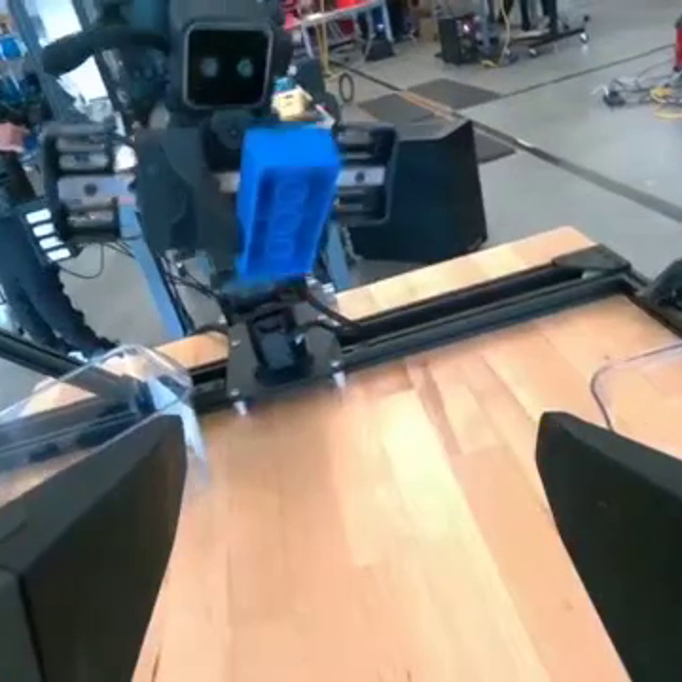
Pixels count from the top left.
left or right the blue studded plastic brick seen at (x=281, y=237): left
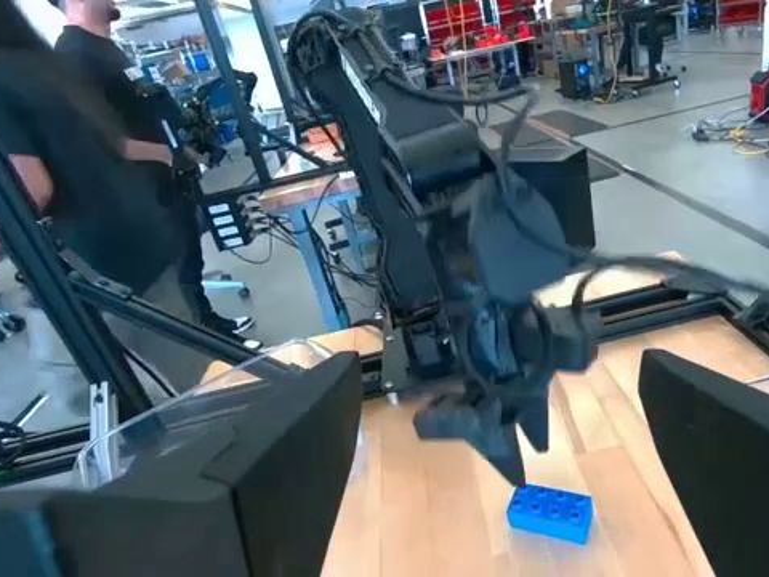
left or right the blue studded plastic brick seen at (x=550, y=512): right
